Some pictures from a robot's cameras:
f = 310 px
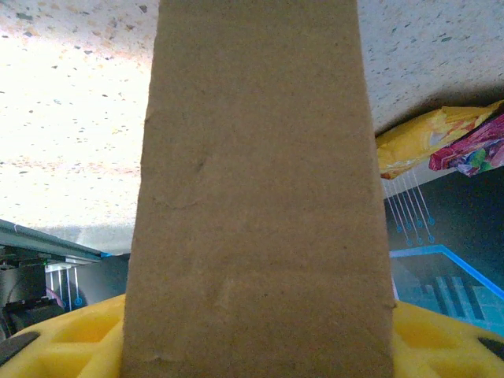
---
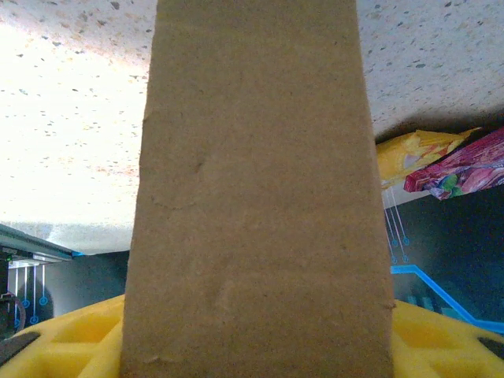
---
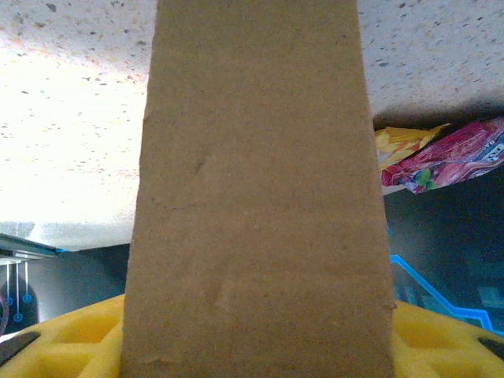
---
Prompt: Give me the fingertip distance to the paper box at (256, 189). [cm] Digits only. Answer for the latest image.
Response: 5

